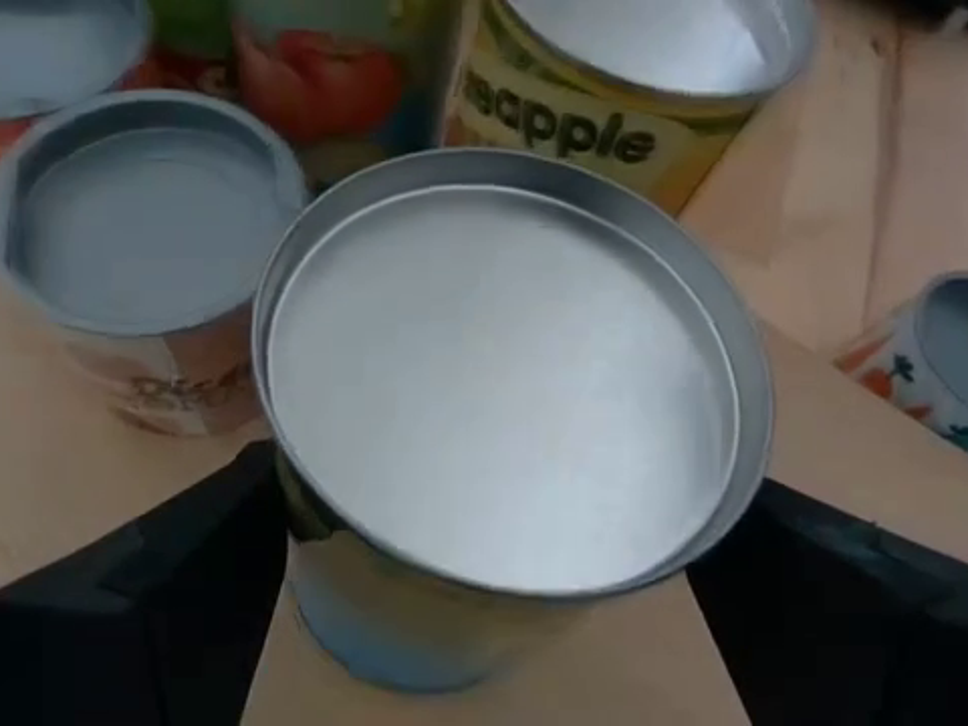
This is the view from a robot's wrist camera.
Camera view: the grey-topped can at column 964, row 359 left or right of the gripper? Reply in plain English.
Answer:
The grey-topped can at column 964, row 359 lies to the gripper's right.
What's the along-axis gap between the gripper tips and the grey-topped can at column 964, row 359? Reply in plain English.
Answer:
Along the gripper's pointing direction, the grey-topped can at column 964, row 359 lies ahead of the fingertips by 11.3 cm.
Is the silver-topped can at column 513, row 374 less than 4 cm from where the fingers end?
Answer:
Yes
